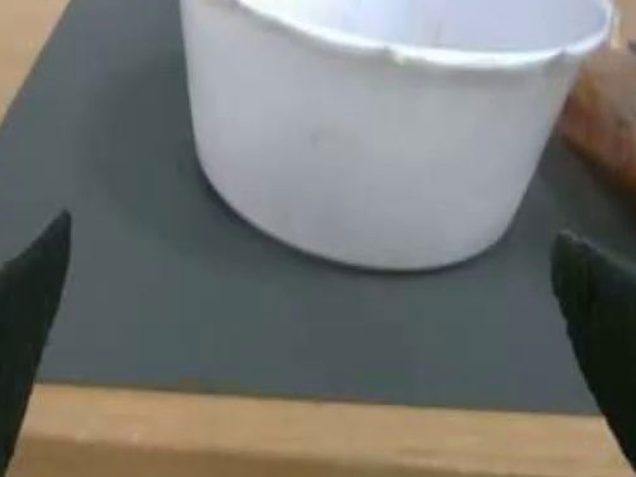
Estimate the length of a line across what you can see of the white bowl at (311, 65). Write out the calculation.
Real size: about 17.4 cm
Endpoints: (183, 26), (546, 137)
Size in pixels = sqrt((546 - 183)^2 + (137 - 26)^2) = 380 px
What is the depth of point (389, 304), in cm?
28.8
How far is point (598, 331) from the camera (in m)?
0.110
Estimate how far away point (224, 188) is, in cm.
32.0
